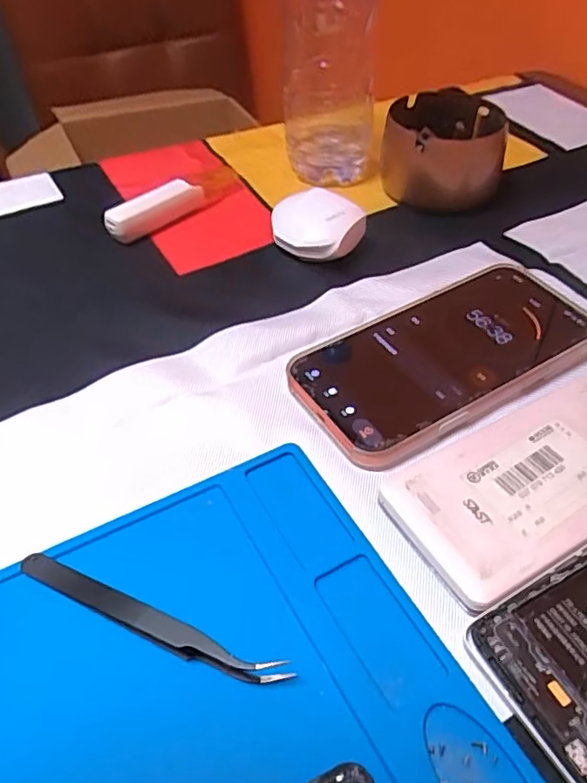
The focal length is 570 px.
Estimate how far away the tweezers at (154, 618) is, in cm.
21.9
